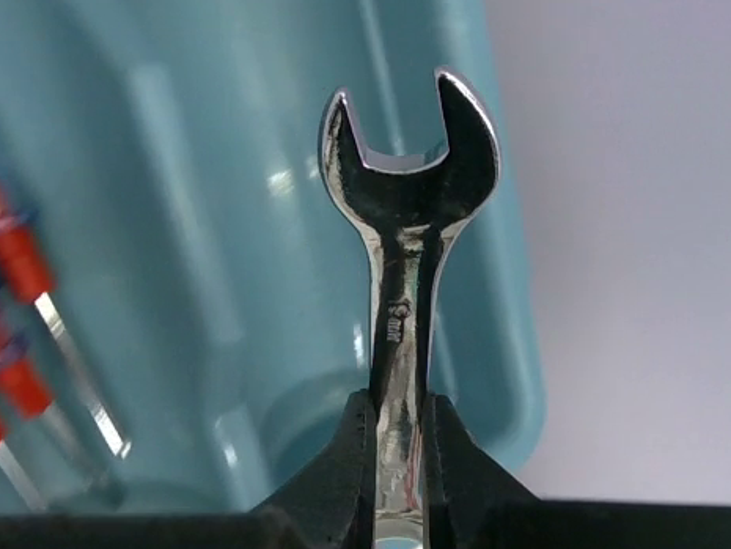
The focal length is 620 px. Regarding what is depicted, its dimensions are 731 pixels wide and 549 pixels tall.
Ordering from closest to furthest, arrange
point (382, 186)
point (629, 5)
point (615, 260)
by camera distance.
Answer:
point (382, 186) → point (629, 5) → point (615, 260)

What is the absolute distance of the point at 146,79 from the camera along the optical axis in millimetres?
197

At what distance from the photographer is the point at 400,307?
4.75 inches

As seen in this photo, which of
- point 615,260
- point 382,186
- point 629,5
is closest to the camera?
point 382,186

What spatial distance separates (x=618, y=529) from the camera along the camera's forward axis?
0.032m

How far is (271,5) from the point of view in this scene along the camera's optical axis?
27.8 cm

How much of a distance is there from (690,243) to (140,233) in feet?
0.768

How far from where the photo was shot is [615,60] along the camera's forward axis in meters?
0.280

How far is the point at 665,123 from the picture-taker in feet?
0.885

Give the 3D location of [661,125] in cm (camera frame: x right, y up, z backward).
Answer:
(13.2, 6.7, -27.2)

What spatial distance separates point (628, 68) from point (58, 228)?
0.246 m

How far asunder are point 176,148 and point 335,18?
12.1 centimetres

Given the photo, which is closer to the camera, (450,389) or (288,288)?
(288,288)

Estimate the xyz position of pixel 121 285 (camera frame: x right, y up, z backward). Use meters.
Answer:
(-0.090, -0.004, -0.235)

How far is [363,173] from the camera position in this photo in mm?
105

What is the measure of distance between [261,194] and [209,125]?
35mm

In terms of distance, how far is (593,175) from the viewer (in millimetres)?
303

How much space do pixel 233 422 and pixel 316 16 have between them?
18.0 centimetres

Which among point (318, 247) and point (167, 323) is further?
point (318, 247)

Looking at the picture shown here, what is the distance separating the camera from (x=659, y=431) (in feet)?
1.029

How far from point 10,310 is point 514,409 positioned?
0.210 m

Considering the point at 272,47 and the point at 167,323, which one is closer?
the point at 167,323

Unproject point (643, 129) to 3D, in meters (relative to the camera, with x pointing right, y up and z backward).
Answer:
(0.128, 0.066, -0.278)
